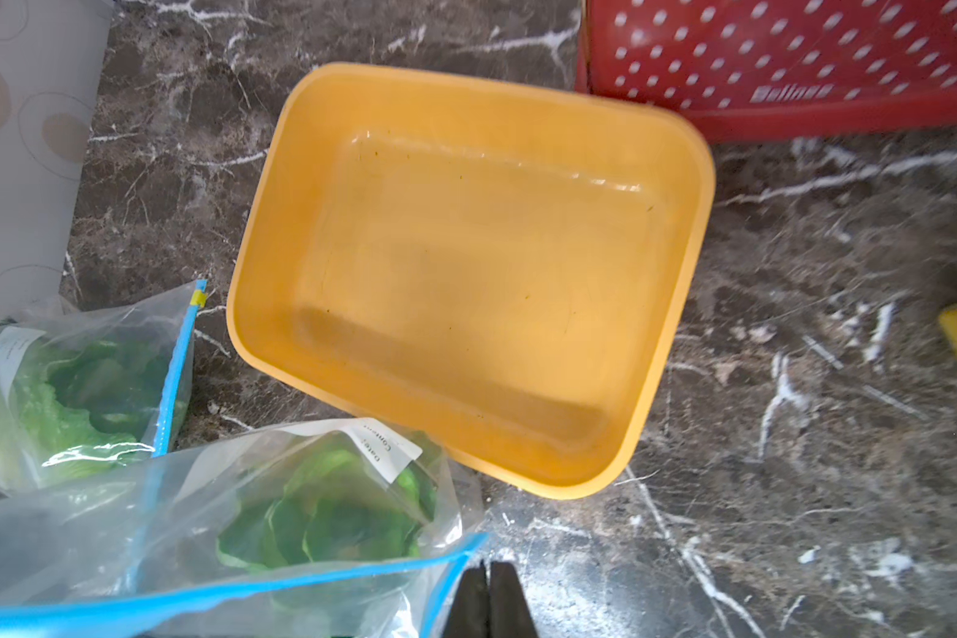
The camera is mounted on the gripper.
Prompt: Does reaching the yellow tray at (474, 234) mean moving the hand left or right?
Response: left

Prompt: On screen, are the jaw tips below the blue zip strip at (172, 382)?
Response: Yes

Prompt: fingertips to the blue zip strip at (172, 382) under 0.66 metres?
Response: Yes

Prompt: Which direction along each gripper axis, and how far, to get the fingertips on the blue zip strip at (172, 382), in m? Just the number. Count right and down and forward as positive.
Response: [-0.277, 0.093, 0.245]

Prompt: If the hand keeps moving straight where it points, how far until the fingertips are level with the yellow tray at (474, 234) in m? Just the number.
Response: 0.311

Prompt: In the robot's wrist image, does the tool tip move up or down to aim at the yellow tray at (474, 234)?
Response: up

